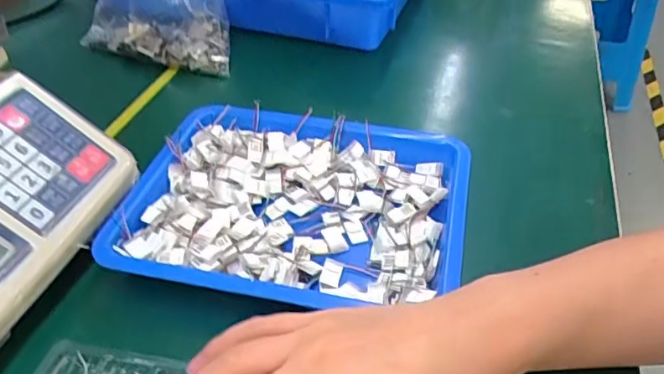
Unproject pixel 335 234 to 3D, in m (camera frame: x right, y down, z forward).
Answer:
(0.002, 0.031, 0.373)

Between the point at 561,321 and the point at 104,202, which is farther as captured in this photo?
the point at 104,202

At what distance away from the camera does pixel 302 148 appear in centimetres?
42.5

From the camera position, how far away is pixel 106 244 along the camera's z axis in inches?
13.35

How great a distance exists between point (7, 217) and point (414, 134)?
10.57 inches

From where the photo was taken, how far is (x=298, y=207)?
1.283 ft

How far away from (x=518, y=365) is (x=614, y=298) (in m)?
0.066

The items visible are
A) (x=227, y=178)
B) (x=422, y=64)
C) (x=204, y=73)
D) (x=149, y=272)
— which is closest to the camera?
(x=149, y=272)

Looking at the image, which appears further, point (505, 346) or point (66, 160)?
point (66, 160)

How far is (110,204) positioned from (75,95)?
0.433 metres

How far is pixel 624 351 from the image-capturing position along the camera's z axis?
11.14 inches

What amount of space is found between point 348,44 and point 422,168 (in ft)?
0.674

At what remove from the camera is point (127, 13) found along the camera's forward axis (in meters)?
0.590

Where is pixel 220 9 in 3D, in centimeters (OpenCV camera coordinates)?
(-11.2, -17.8, 57.2)

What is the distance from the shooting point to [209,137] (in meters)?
0.425

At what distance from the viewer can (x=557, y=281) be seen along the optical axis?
0.278 metres

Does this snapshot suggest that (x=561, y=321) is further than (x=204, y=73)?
No

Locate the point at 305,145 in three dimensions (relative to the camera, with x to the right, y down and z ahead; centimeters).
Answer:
(-2.0, -3.1, 42.7)

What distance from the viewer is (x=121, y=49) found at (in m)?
0.559

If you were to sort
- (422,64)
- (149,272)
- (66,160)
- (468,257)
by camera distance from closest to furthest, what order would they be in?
(149,272), (66,160), (422,64), (468,257)

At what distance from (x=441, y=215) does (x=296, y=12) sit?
28.7cm

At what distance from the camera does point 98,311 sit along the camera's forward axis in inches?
13.46

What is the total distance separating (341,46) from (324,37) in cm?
2.0
